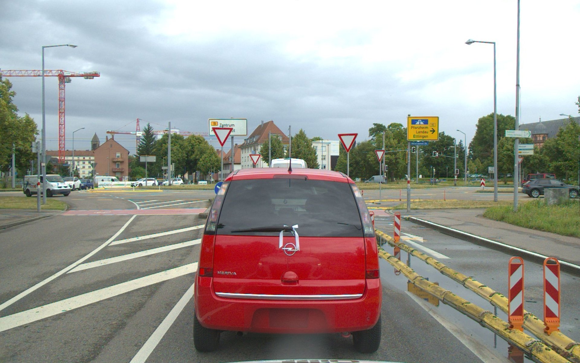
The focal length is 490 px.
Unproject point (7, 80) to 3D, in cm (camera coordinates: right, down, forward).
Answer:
(-2001, -652, 3396)

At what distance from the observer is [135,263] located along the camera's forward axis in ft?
29.8

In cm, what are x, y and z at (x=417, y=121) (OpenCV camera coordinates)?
(591, -263, 2340)

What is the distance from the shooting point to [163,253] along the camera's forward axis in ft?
33.2

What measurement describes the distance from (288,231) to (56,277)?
5629 millimetres

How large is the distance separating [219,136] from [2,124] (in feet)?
73.7

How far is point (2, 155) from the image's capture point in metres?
33.8

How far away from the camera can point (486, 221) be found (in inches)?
649

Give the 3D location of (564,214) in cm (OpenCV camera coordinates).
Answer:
(919, 115, 1660)

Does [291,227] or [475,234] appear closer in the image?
[291,227]

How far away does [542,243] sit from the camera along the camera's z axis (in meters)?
11.1

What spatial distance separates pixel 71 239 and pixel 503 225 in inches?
500

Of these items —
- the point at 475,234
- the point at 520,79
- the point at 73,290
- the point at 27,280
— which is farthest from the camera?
the point at 520,79

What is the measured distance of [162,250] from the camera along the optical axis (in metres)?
10.6

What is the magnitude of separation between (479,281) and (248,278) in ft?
15.1

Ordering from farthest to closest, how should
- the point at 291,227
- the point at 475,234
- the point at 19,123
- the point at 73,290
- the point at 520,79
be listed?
the point at 19,123, the point at 520,79, the point at 475,234, the point at 73,290, the point at 291,227

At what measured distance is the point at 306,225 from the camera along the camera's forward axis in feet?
13.0

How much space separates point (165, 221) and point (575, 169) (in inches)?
723

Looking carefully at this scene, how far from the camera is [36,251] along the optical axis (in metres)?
11.2

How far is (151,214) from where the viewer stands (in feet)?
73.5

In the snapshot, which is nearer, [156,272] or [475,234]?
[156,272]

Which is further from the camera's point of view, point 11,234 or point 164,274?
point 11,234

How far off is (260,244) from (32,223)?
700 inches
